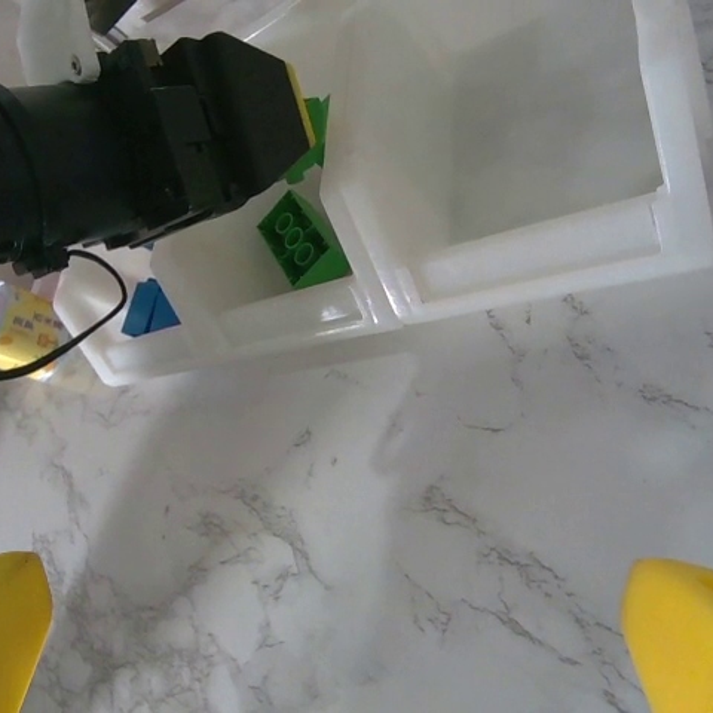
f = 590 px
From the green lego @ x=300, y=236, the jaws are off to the right as seen in the photo.
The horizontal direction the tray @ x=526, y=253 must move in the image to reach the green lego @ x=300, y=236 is left.
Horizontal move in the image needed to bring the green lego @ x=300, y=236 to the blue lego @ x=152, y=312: left.
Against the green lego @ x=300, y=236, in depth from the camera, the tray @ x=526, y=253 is closer.
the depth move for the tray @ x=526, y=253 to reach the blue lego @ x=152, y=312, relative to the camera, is farther
